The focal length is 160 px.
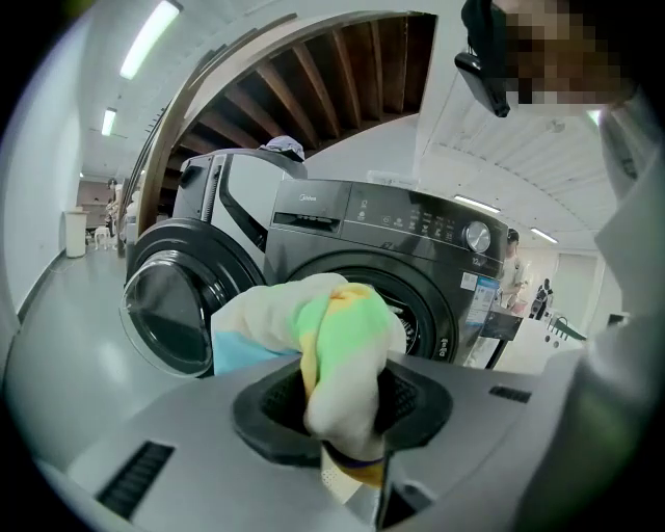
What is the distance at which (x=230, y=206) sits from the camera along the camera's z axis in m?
0.549

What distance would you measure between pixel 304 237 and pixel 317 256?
5.5 cm

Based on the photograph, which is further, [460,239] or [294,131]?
[294,131]

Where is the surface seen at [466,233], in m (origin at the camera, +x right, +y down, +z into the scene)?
(0.272, -0.072, 0.261)

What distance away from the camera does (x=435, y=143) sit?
1763 millimetres

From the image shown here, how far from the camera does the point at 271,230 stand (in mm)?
399

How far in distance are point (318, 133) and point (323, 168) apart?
1.373 feet

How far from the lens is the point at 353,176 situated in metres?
1.612

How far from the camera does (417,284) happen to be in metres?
0.311

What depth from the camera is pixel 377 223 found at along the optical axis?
1.024 ft

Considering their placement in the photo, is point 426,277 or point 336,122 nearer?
point 426,277

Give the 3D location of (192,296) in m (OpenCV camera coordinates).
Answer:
(-0.275, 0.055, 0.246)

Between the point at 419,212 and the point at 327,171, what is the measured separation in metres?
1.721

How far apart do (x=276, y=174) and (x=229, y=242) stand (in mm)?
416

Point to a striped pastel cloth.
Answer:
[335,344]

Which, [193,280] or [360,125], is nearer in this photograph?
[193,280]

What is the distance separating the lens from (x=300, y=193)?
36.5cm

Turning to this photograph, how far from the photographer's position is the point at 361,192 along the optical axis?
0.317 metres
